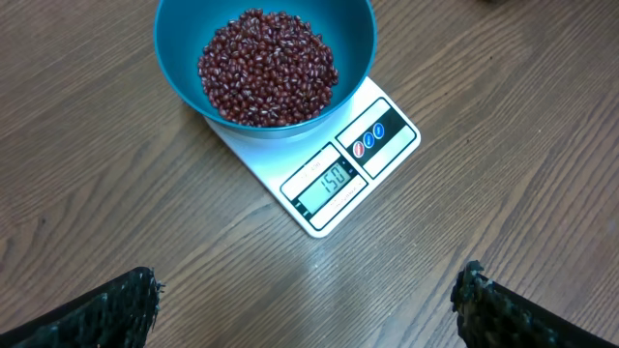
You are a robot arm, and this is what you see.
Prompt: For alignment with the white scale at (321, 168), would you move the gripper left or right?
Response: right

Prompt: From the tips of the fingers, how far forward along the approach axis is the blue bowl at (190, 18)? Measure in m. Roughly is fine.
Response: 0.23

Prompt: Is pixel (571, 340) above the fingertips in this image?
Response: no

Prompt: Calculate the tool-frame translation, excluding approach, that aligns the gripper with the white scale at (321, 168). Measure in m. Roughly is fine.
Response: 0.01 to the right, then 0.05 down

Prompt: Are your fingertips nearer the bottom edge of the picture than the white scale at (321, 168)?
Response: yes

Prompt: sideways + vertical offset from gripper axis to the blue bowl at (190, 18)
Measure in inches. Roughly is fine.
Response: 4 to the left, then 3 up

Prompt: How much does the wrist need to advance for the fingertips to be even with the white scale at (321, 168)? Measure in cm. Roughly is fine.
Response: 20

